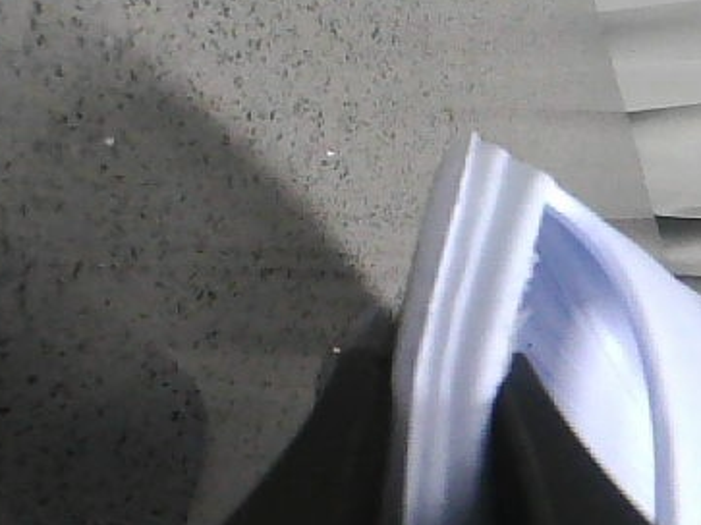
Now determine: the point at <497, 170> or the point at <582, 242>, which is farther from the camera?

point at <582, 242>

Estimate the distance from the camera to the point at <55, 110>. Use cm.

19.4

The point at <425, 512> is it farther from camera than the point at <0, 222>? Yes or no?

no

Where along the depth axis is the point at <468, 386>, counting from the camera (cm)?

9.7

